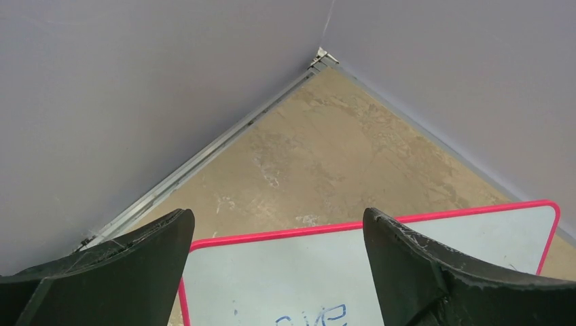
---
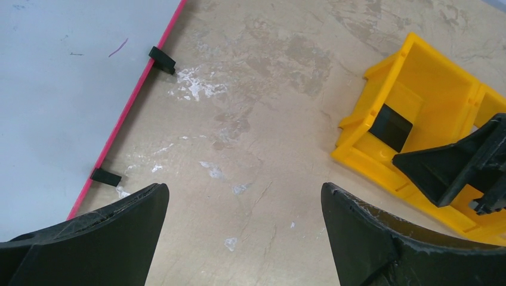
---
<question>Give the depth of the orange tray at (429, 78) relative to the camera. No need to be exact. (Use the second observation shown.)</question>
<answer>Relative to the camera, the orange tray at (429, 78) sits at a depth of 366 mm.</answer>
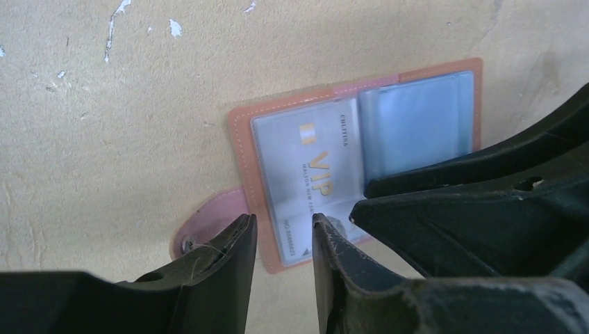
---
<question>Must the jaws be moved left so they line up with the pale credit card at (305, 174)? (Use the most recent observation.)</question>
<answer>No.</answer>
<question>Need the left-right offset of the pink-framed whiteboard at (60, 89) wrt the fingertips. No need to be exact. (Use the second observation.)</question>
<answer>I need to move sideways to line up with the pink-framed whiteboard at (60, 89), and the move is 177 mm to the left.</answer>
